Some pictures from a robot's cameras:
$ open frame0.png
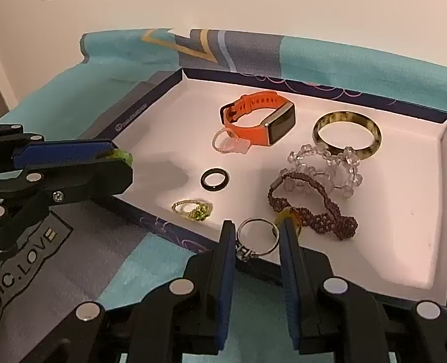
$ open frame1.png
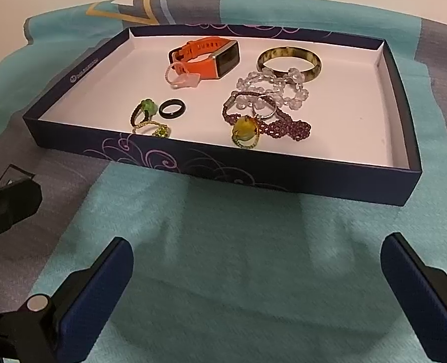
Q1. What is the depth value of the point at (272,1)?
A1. 324 millimeters

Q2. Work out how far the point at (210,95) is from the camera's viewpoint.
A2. 255 millimeters

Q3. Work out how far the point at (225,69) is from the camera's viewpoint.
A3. 272 millimeters

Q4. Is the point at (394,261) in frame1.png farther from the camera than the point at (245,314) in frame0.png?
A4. nope

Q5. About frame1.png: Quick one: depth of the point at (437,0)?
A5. 249 millimeters

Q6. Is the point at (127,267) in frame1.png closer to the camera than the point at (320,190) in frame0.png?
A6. yep

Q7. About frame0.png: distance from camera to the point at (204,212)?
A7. 221 millimeters

